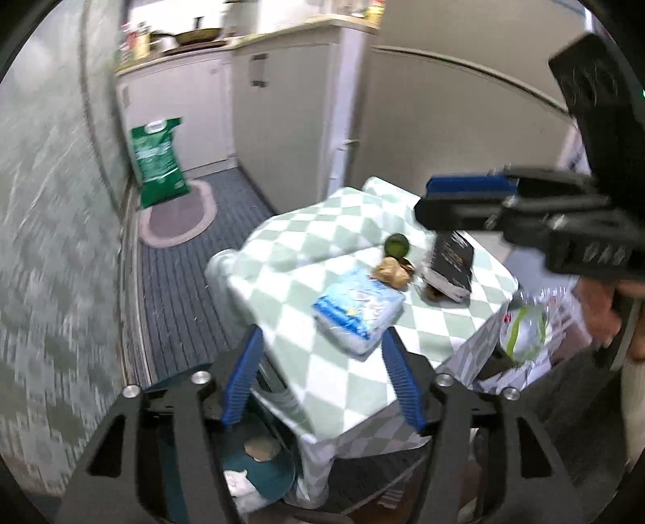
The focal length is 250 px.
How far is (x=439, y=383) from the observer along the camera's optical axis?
0.230 ft

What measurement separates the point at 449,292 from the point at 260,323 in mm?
172

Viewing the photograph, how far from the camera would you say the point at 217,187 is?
1.145 m

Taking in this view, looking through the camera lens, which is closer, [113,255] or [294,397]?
[294,397]

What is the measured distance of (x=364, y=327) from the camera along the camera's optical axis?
0.179 m

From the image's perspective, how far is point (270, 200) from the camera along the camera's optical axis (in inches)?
38.97

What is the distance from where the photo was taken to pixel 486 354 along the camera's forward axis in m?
0.266

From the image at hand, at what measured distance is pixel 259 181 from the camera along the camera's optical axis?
104.8 cm

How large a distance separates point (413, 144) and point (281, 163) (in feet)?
1.630

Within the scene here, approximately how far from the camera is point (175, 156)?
1049 mm

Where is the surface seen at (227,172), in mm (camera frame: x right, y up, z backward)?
(-527, 534, -1258)

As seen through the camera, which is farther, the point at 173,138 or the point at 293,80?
the point at 173,138

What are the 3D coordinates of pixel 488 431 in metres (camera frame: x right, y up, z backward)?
(0.056, -0.055, -0.054)

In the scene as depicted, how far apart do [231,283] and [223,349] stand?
1.597 ft

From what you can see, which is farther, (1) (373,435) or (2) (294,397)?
(1) (373,435)

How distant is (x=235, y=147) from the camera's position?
4.006 ft

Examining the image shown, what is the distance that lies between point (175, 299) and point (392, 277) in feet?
2.351

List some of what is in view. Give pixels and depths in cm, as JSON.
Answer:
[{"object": "green sack", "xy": [159, 161], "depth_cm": 92.4}, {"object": "blue-and-white packet", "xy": [357, 310], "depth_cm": 18.6}, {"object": "plastic bag", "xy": [524, 327], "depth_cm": 44.9}, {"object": "green-and-white checked cloth", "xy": [290, 290], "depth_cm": 21.6}, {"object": "oval mat", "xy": [177, 217], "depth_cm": 95.7}, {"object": "dark box", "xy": [451, 262], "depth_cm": 22.3}]
